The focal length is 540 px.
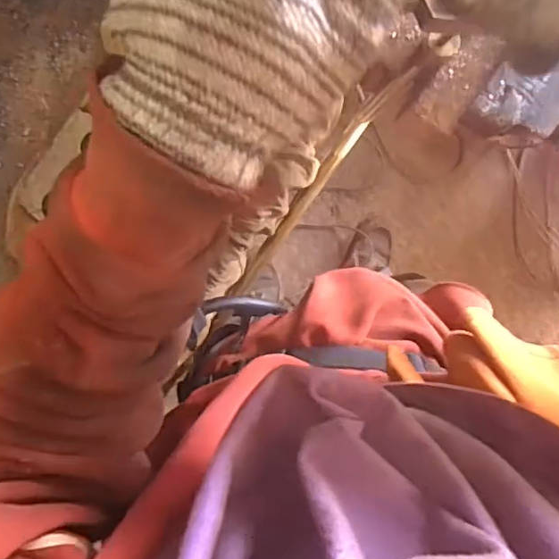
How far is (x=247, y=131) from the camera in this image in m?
0.190

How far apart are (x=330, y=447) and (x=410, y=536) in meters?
0.040

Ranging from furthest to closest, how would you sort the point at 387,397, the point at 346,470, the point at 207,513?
1. the point at 387,397
2. the point at 346,470
3. the point at 207,513

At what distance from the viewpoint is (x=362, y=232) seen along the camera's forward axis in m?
1.292

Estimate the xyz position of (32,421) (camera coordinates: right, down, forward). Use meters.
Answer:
(-0.112, 0.062, 0.254)

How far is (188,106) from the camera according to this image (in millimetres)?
184

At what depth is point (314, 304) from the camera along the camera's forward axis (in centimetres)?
48.0

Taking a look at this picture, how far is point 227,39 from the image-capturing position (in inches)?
6.66

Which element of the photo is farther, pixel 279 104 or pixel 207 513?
pixel 207 513

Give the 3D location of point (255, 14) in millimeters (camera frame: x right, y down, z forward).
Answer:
(-8, -85, 162)

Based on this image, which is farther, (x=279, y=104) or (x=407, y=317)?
(x=407, y=317)

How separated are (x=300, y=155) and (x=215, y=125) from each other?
0.911 feet

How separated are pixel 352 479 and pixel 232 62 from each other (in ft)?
0.537

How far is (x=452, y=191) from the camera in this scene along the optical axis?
4.266ft

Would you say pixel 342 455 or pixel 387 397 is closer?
pixel 342 455

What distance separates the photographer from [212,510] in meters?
0.209

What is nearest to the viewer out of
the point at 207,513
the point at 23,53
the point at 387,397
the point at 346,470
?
the point at 207,513

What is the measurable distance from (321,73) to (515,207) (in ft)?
4.080

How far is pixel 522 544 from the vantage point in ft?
0.631

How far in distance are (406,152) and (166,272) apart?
1151mm

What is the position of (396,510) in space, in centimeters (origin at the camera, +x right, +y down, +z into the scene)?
(4.4, 8.5, 22.4)

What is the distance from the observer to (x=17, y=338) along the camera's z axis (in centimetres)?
24.3
